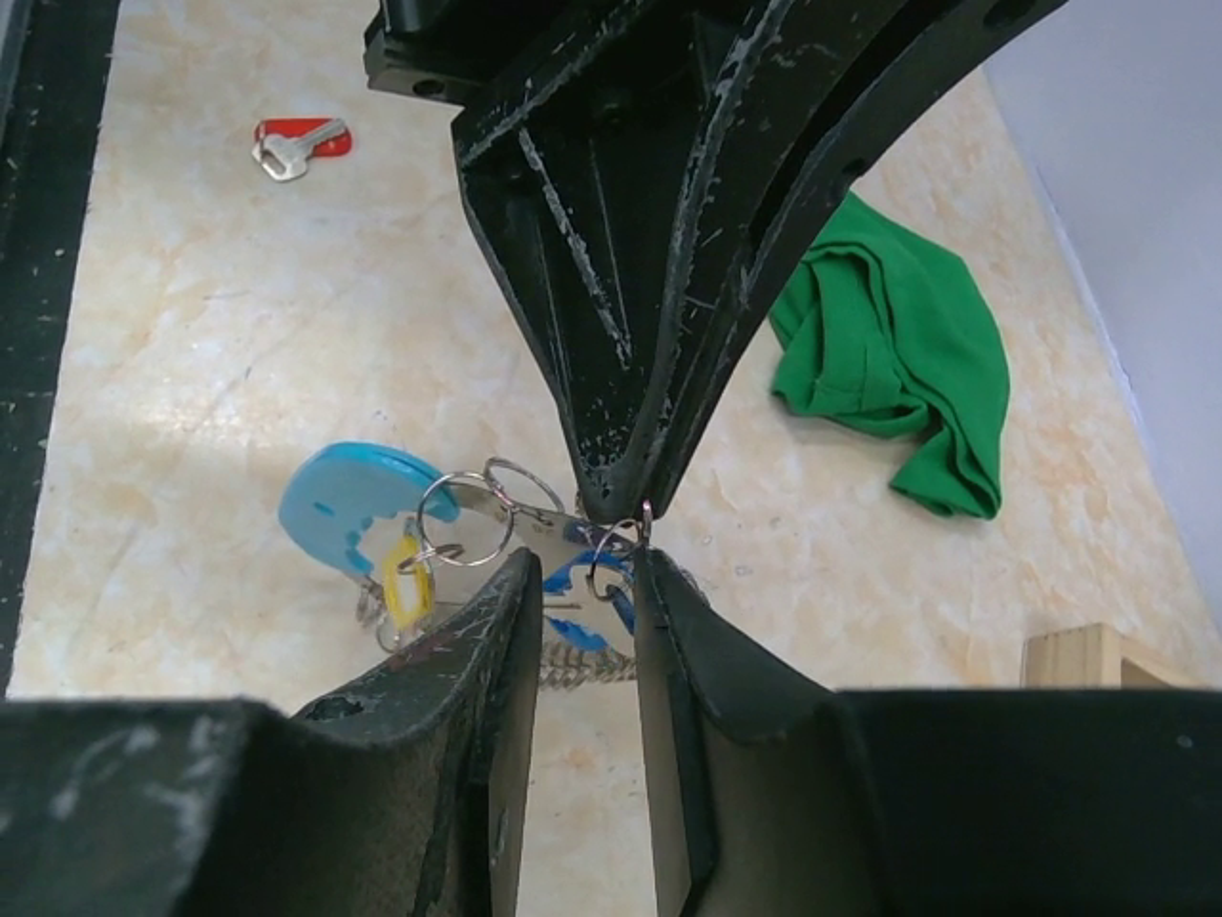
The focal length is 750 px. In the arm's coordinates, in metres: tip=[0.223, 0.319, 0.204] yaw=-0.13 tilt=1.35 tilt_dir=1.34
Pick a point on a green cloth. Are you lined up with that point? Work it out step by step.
Green cloth: pixel (884, 325)
Spot straight below the gripper: (409, 702)
Offset right in the image ≈ 0.240 m
Offset up in the image ≈ 0.220 m
Image right, in the arm's axes = (cos(yaw), sin(yaw)) = (cos(-0.13), sin(-0.13)) = (0.992, -0.130)
Image up, in the arm's axes = (-sin(yaw), cos(yaw)) = (0.130, 0.992)
Move = offset right * image right + offset up * image up = 0.240 * (0.992, -0.130) + 0.220 * (0.130, 0.992) = (0.267, 0.187) m
New position = tip + move = (0.223, 0.319) + (0.267, 0.187) = (0.490, 0.506) m
Distance to move = sqrt(0.267^2 + 0.187^2) = 0.326 m
Lined up (within 0.02 m)? 0.326 >= 0.02, so no
